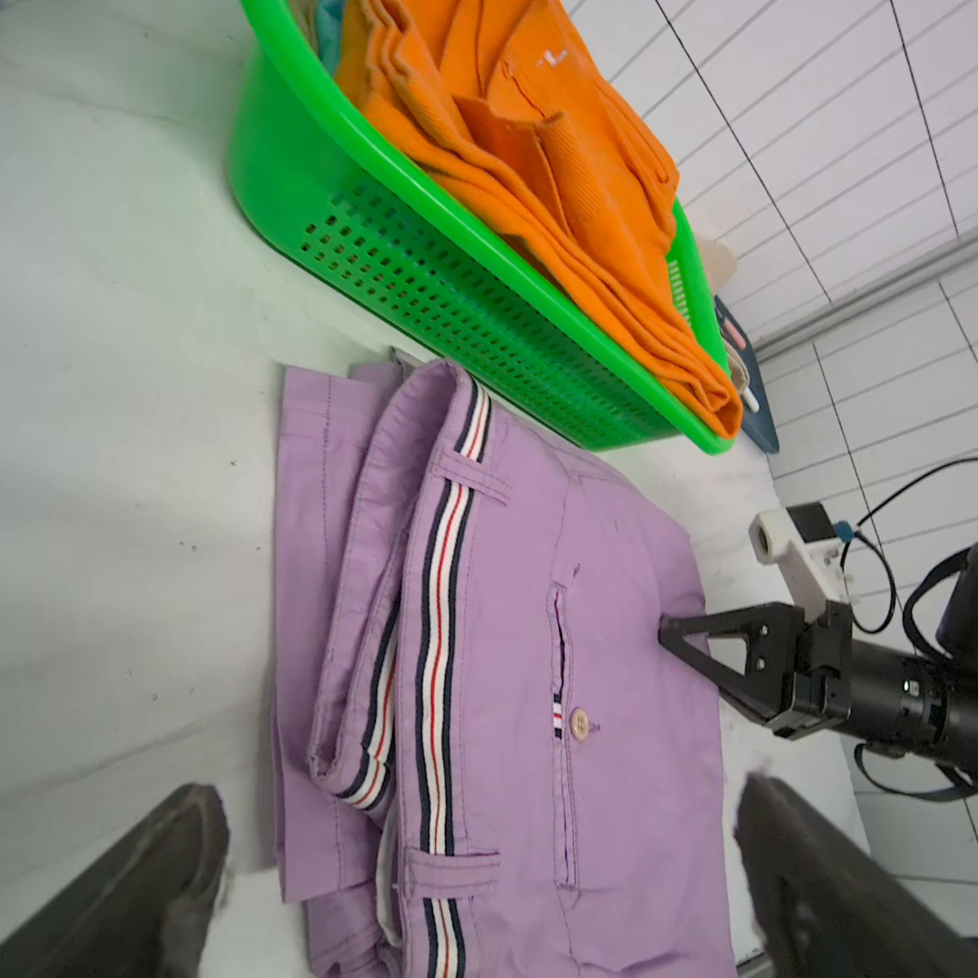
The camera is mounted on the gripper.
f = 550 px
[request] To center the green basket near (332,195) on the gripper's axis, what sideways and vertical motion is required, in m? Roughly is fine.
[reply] Move the gripper 0.05 meters to the left and 0.09 meters up.
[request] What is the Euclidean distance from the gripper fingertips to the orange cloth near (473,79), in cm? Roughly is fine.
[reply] Something like 30 centimeters.
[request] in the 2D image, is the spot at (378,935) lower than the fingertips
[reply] Yes.
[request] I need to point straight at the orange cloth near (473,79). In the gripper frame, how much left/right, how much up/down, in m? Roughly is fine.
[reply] Aligning the claw with the orange cloth near (473,79) in the gripper frame takes 0.01 meters to the right and 0.14 meters up.
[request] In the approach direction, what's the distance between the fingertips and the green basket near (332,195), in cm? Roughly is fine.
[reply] Approx. 19 centimeters.
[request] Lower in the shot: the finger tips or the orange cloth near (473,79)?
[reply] In the shot, the finger tips appear lower than the orange cloth near (473,79).
